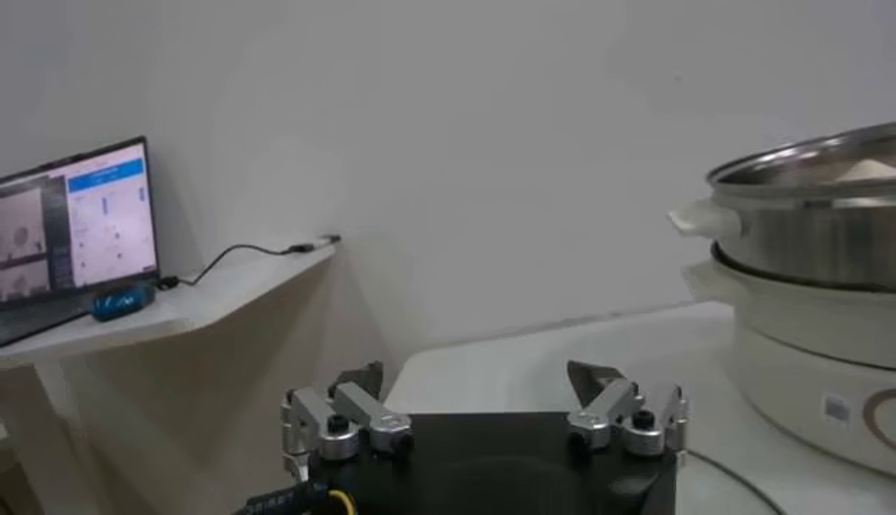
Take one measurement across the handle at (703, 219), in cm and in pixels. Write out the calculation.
Physical span ~ 5.6 cm
Edge pixels: (669, 219), (739, 219)
Apparent span = 739 - 669 = 70 px
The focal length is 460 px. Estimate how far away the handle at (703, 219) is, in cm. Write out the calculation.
Depth = focal length * physical span / apparent span = 460 * 5.6 / 70 = 36.8 cm
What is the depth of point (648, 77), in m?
0.63
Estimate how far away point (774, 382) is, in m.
0.38
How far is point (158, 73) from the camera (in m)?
0.75
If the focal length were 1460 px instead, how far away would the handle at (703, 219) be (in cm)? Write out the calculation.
Depth = focal length * physical span / apparent span = 1460 * 5.6 / 70 = 116.8 cm
